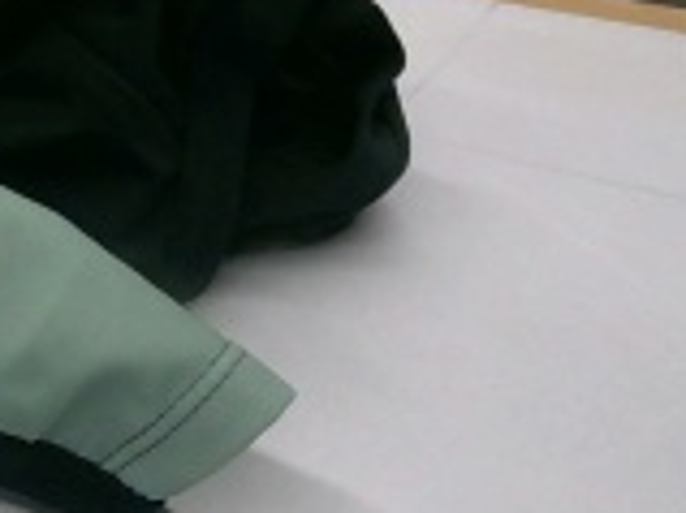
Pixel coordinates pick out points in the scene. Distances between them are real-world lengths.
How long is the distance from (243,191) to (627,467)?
108 millimetres

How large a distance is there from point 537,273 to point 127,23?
126 millimetres

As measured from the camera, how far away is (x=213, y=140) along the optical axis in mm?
228

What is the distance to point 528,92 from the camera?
364 millimetres

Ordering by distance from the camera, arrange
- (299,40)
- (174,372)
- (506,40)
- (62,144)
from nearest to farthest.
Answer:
(174,372)
(62,144)
(299,40)
(506,40)

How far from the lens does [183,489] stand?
16.6 centimetres

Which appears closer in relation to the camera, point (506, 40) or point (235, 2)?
point (235, 2)

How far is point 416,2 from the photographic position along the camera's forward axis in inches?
17.28

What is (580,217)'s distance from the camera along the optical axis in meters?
0.290

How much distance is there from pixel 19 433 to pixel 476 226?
15.9 cm

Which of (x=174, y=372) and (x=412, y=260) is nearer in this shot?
(x=174, y=372)

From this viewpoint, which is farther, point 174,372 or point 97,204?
point 97,204

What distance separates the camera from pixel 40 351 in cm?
15.7

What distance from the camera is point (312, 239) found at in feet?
0.875

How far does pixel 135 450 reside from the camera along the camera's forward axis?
0.537 ft

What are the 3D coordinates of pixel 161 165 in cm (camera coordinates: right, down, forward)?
(-4.3, -2.2, 22.1)

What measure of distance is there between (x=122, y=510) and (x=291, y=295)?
0.083 metres

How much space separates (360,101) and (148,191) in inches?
2.42

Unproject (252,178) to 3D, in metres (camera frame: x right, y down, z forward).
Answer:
(-0.024, -0.020, 0.244)

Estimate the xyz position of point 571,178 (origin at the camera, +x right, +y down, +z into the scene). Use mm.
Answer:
(68, -24, 309)

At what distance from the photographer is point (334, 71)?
9.79 inches

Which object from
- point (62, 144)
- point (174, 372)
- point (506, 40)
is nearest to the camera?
point (174, 372)

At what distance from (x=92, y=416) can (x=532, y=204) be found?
171mm
